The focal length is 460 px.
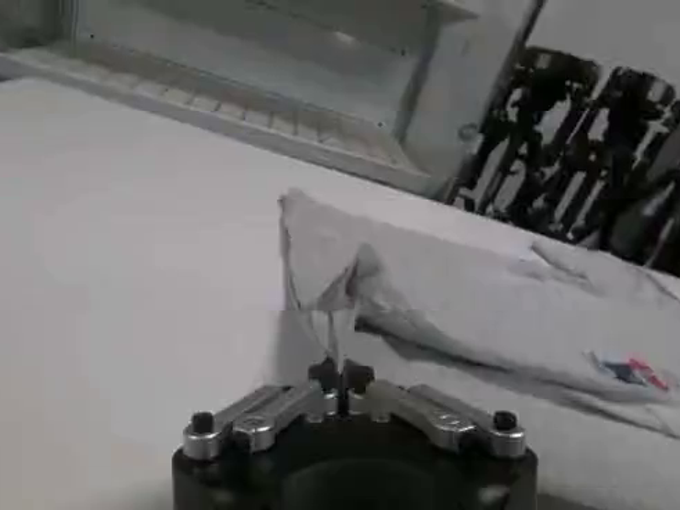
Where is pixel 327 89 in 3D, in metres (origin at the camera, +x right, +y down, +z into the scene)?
(-0.037, -0.462, 1.284)

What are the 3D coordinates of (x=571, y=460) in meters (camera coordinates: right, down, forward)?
(0.134, 0.120, 0.272)

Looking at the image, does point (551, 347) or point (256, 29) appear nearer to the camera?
point (551, 347)

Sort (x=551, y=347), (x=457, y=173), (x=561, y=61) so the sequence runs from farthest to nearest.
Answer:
1. (x=561, y=61)
2. (x=457, y=173)
3. (x=551, y=347)

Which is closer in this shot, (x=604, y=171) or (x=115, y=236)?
(x=115, y=236)

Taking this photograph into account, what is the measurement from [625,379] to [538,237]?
0.33m

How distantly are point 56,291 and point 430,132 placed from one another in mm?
979

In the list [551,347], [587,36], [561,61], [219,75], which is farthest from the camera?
[587,36]

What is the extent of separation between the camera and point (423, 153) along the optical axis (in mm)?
1107

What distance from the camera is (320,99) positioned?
4.254ft

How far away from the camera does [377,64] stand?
1.27 m

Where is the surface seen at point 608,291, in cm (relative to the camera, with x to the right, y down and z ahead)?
(30.8, 4.3, 54.2)

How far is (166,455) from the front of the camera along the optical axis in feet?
0.63

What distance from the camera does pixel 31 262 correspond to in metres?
0.27

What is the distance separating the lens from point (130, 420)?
7.83 inches

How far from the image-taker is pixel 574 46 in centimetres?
154.7

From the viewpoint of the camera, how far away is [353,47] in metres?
1.24

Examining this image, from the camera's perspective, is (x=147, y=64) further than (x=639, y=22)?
No

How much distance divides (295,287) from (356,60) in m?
1.07

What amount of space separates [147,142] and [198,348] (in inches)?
13.25

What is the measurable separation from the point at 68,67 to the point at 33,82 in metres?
0.41

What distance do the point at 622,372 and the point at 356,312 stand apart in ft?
0.77

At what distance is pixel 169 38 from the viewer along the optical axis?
1170 mm
